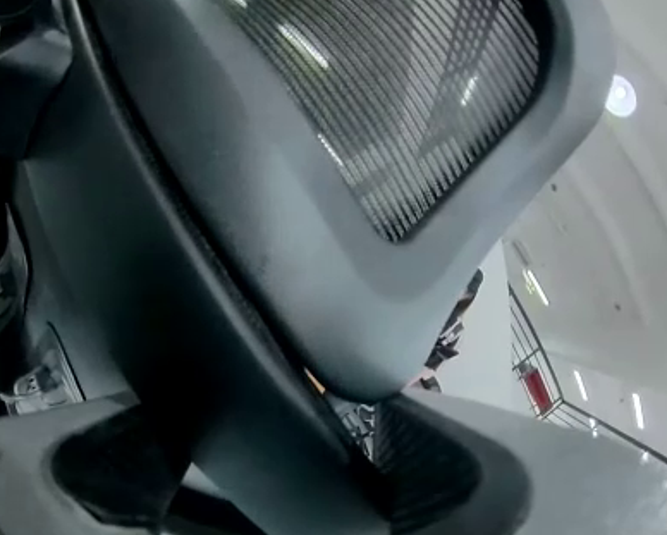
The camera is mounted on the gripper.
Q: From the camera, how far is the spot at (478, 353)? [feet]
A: About 11.3 ft
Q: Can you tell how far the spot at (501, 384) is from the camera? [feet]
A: About 11.2 ft
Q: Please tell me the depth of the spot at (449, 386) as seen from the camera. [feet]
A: About 11.2 ft
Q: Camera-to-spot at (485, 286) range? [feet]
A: About 11.5 ft
